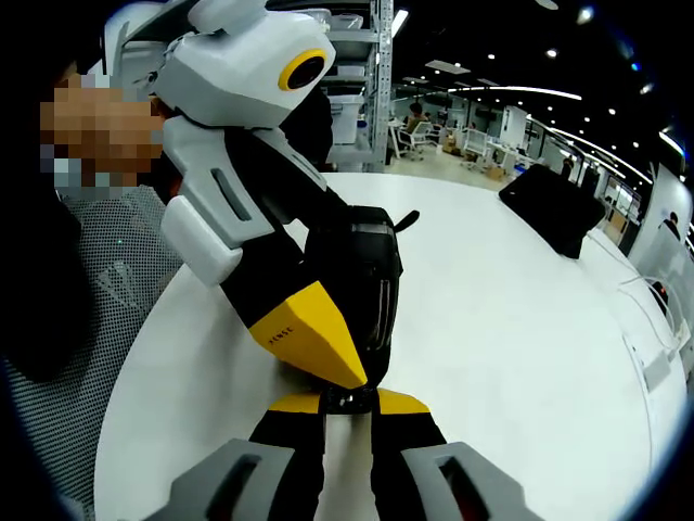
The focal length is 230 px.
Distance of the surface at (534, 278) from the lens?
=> 0.22 m
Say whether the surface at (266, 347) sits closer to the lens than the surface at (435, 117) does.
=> yes
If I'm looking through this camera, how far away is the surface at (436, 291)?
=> 0.20 m
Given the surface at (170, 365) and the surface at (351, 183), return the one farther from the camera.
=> the surface at (351, 183)
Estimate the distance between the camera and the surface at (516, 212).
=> 0.37 m
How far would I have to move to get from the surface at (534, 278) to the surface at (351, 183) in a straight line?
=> 0.35 m
